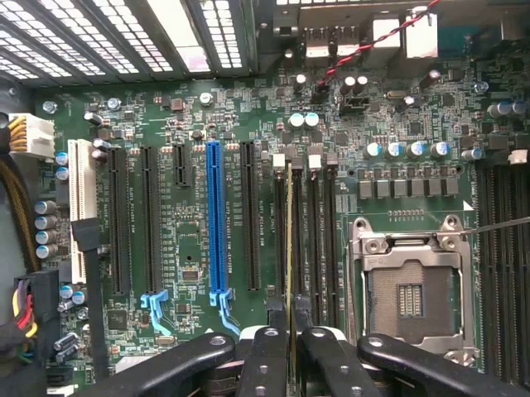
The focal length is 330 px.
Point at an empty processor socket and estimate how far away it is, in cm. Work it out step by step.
Location: (409, 294)
Opposite edges: (364, 286), (467, 284)
Apparent size = sqrt((467 - 364)^2 + (286 - 284)^2) = 103 px
Physical size: about 6.3 cm
Depth = focal length * physical size / apparent size = 330 * 6.3 / 103 = 20.2 cm
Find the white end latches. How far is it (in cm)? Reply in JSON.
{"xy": [278, 158], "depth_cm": 18.6}
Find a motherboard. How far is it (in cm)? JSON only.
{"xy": [190, 123], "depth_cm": 20.5}
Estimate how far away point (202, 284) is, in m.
0.204
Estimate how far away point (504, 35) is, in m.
0.177
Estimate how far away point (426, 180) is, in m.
0.197
